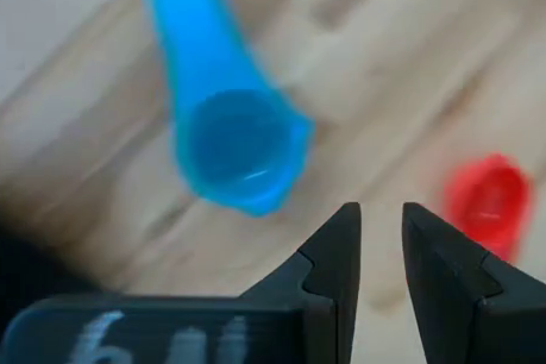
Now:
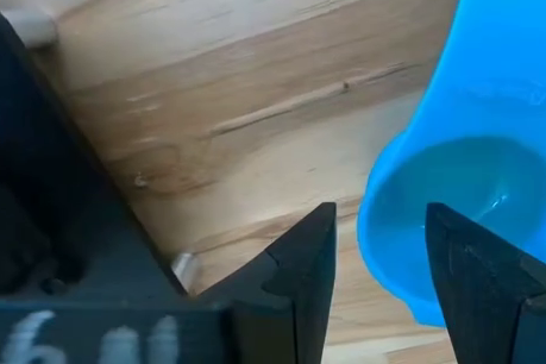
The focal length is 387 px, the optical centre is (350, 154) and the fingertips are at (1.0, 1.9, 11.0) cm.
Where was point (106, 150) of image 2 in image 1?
[21, 226]
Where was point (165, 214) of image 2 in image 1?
[81, 254]
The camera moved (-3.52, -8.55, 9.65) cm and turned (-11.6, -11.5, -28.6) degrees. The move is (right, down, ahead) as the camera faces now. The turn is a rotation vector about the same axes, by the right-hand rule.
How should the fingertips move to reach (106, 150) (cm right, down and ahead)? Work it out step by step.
In image 1: (21, 226)
Lens distortion: small
Corrected for the turn = (21, 226) rotated by (11.6, 11.5, 28.6) degrees = (152, 16)
Disparity in y = 16 - 150 = -134 px
Pixels from centre = 16 - 154 = -138 px
Depth = (focal length * move down - pixels from centre * move ahead) / disparity = (387 * (-8.55) - (-138) * 9.65) / (-134) = (-3308.85 - (-1331.7)) / (-134) = -1977.15 / (-134) = 14.8 cm
Right of the camera: about -9.5 cm
Down from the camera: about -0.2 cm
Offset = (right, down, depth) - fingertips = (-9.5, -0.2, 14.8) - (1.0, 1.9, 11.0) = (-10.5, -2.1, 3.8) cm
If I closed now, would that point be between the fingertips? no
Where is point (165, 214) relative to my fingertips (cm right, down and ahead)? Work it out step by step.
In image 1: (81, 254)
Lens distortion: small
Corrected for the turn = (81, 254) rotated by (11.6, 11.5, 28.6) degrees = (186, 63)
Disparity in y = 63 - 214 = -151 px
Pixels from centre = 63 - 154 = -91 px
Depth = (focal length * move down - pixels from centre * move ahead) / disparity = (387 * (-8.55) - (-91) * 9.65) / (-151) = (-3308.85 - (-878.15)) / (-151) = -2430.7 / (-151) = 16.1 cm
Right of the camera = (x - centre x) * depth / focal length = (165 - 350) * 16.1 / 387 = -7.7 cm
Down from the camera = (y - centre y) * depth / focal length = (214 - 154) * 16.1 / 387 = 2.5 cm
Offset = (right, down, depth) - fingertips = (-7.7, 2.5, 16.1) - (1.0, 1.9, 11.0) = (-8.7, 0.6, 5.1) cm
If I closed now, would that point be between the fingertips? no
